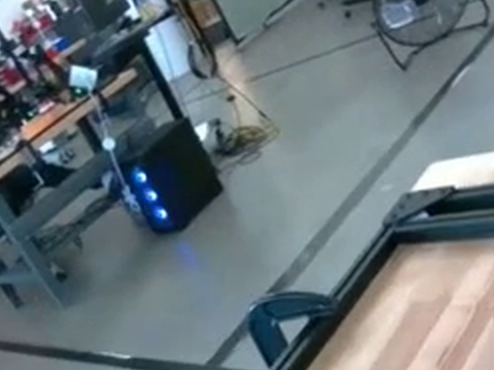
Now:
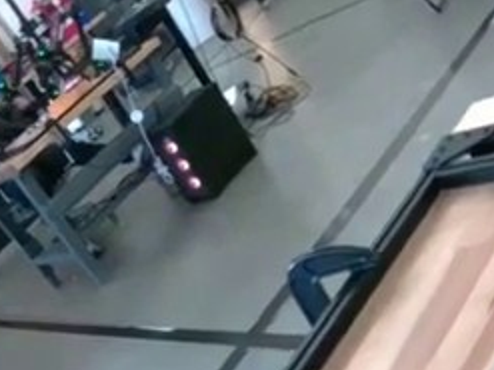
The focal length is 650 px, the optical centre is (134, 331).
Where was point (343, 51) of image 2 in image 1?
[312, 98]
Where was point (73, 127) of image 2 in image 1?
[44, 148]
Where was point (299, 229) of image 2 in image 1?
[259, 267]
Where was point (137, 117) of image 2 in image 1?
[108, 144]
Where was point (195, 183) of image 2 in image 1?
[161, 214]
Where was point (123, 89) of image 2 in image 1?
[96, 116]
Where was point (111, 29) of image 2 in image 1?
[89, 56]
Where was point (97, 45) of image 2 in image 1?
[74, 71]
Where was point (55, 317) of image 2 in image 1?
[13, 336]
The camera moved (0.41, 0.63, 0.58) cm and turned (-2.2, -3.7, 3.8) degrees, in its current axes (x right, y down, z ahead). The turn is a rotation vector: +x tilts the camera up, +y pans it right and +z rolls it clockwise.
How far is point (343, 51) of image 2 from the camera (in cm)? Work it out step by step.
Match in image 1: (312, 98)
Lens distortion: small
Corrected for the turn = (312, 98) rotated by (2.2, 3.7, -3.8) degrees = (344, 51)
Disparity in x = 344 - 343 = 1 px, too small to triangulate
Depth ≈ 426.3 cm
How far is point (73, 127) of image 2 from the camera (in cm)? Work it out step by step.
Match in image 1: (44, 148)
Lens distortion: small
Corrected for the turn = (44, 148) rotated by (2.2, 3.7, -3.8) degrees = (73, 127)
Disparity in x = 73 - 73 = 0 px, too small to triangulate
Depth ≈ 374.7 cm
